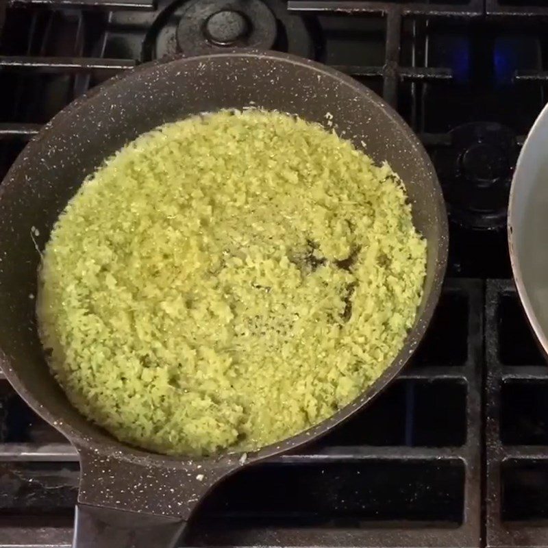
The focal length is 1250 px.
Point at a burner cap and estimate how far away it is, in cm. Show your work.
Position in the image: (477, 174)
Edge pixels: (475, 227), (480, 122)
Apparent size = sqrt((480 - 475)^2 + (227 - 122)^2) = 105 px
Physical size: about 7.5 cm
Distance from the camera = focal length * physical size / apparent size = 1250 * 7.5 / 105 = 89.3 cm
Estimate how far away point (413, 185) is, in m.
0.879
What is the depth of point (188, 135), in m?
0.947
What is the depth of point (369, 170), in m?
0.913
